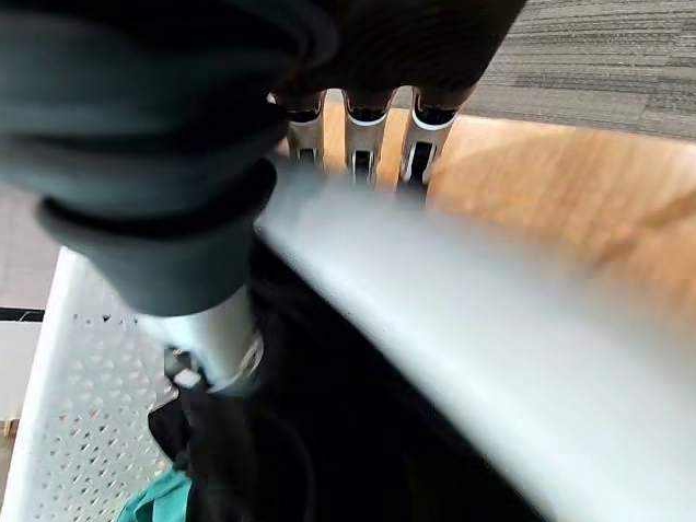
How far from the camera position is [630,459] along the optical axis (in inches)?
2.78

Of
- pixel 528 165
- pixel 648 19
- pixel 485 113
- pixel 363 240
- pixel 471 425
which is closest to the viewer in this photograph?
pixel 471 425

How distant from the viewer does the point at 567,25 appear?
0.542m

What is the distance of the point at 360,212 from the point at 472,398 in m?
0.060

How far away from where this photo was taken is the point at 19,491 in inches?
7.96

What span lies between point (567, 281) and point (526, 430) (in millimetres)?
36

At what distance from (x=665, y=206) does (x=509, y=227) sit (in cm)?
4.3

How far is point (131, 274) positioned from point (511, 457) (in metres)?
0.093

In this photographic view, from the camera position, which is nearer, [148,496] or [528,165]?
[528,165]

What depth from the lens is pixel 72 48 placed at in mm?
41

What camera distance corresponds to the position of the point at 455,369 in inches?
3.12

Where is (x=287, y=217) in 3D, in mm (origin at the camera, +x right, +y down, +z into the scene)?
(-19, -14, 108)

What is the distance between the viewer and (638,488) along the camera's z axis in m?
0.070

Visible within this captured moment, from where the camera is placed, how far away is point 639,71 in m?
0.477

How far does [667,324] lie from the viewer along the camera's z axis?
0.256 ft

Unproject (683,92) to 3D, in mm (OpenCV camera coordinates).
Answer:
(410, -206, 445)

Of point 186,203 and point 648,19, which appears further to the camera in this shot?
point 648,19

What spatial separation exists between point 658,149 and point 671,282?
0.040 m

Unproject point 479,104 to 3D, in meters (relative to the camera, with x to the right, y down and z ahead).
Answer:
(0.223, -0.265, 0.617)

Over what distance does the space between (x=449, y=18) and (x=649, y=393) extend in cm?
8.3

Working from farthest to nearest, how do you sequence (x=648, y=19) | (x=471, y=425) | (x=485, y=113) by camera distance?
(x=485, y=113) → (x=648, y=19) → (x=471, y=425)

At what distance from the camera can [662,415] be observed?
7.1 cm

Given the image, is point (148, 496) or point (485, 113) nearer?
point (148, 496)
